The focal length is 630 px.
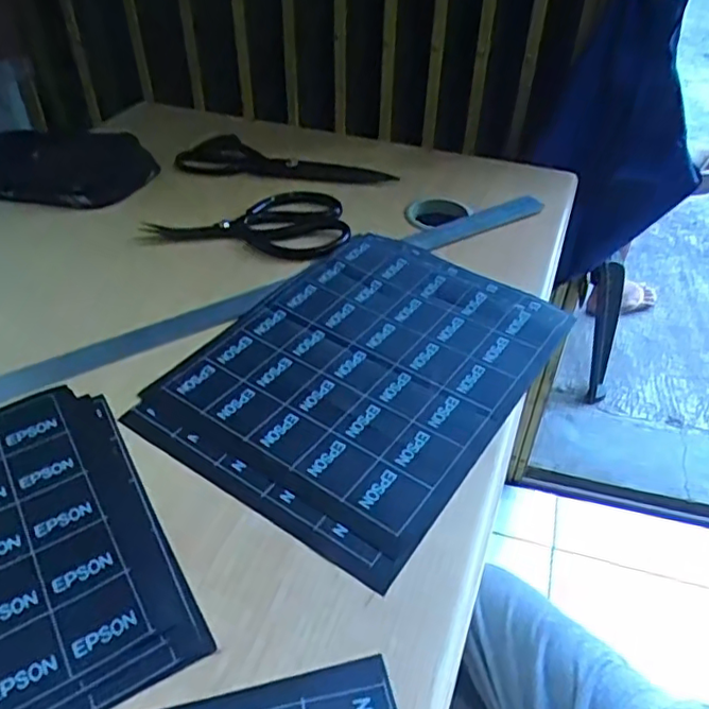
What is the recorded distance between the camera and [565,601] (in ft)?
3.94

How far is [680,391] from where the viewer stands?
5.028 ft

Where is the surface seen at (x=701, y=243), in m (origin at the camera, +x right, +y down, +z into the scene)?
(1.180, -0.378, 2.149)

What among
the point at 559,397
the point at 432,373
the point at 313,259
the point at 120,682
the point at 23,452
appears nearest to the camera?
the point at 120,682

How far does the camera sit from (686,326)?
175.1 centimetres

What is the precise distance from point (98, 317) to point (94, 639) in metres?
0.43

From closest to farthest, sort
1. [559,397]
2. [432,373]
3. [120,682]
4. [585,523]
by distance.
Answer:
[120,682] → [432,373] → [585,523] → [559,397]

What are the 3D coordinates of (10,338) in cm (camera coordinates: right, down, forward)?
(-37.4, -1.8, 68.6)

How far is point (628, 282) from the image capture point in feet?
6.09

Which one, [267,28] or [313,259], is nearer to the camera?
[313,259]

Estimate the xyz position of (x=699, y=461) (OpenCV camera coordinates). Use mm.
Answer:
(734, 227, 1342)

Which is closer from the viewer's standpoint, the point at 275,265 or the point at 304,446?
the point at 304,446

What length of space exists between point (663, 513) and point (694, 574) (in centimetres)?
13.6

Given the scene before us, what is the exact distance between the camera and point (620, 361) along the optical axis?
158.0 cm

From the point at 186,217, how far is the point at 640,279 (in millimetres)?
1633

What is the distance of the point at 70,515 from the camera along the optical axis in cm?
37.1

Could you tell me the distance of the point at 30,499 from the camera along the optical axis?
1.247 ft

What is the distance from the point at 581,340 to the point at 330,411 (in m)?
1.36

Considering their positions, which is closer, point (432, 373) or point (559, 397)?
point (432, 373)

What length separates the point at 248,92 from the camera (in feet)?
3.14

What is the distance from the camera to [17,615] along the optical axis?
1.075 ft

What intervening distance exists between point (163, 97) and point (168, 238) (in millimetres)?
520

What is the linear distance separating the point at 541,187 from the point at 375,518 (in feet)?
1.41
